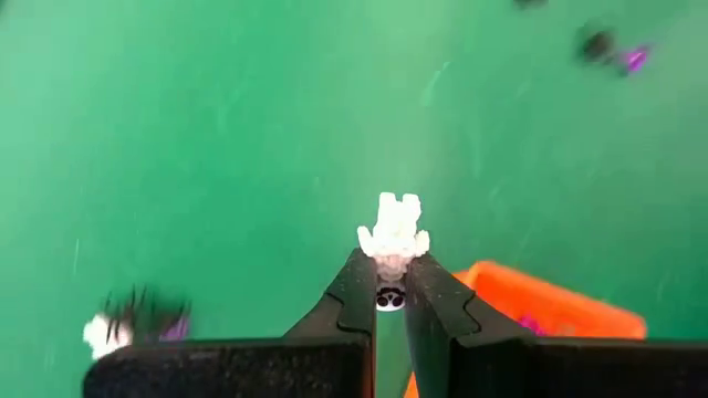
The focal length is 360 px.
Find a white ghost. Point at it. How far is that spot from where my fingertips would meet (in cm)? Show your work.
Where the fingertips would meet: at (390, 264), depth ≈ 11.0 cm
White ghost: at (396, 243), depth ≈ 10.0 cm
Forward = object depth − fingertip depth = 10.0 − 11.0 = -1.0 cm
Right of the fingertips ≈ 0.1 cm
Down from the fingertips ≈ -0.7 cm
Distance = √(forward² + right² + down²) = √((-1.0)² + 0.1² + (-0.7)²) = 1.2 cm
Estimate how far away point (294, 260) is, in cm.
22.7
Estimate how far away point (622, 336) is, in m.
0.205
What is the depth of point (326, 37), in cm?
23.5
